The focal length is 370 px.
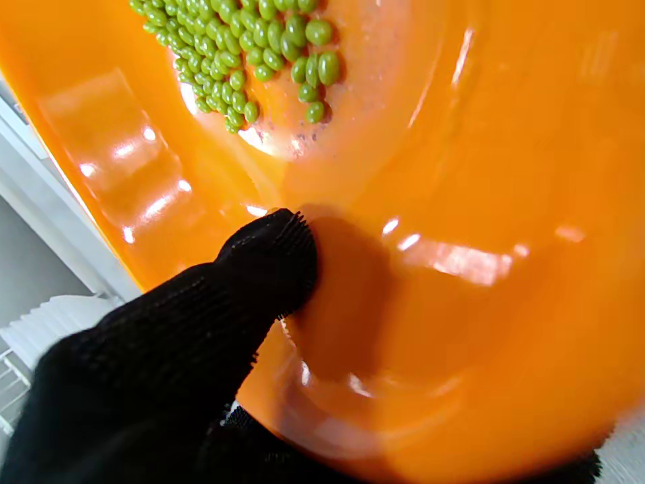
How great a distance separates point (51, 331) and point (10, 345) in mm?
29

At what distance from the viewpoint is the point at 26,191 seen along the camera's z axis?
0.35 m

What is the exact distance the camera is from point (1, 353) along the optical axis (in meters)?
0.29

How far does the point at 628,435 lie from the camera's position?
0.11 meters

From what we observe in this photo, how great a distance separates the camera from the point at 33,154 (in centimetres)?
37.4

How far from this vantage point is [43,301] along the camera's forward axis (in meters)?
0.32

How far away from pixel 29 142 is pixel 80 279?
155mm

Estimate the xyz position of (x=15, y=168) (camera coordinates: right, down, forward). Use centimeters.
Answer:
(-29.6, -7.1, 36.0)

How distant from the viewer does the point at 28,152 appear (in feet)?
1.22

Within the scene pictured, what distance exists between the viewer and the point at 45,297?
325 mm

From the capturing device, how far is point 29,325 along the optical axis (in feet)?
1.01

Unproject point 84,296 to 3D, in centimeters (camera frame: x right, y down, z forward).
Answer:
(-21.7, 5.0, 33.6)

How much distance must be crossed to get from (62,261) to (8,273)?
0.133 feet

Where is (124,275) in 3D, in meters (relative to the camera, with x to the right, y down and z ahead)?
(-0.194, 0.033, 0.362)

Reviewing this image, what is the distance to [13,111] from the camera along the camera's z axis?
0.38 m
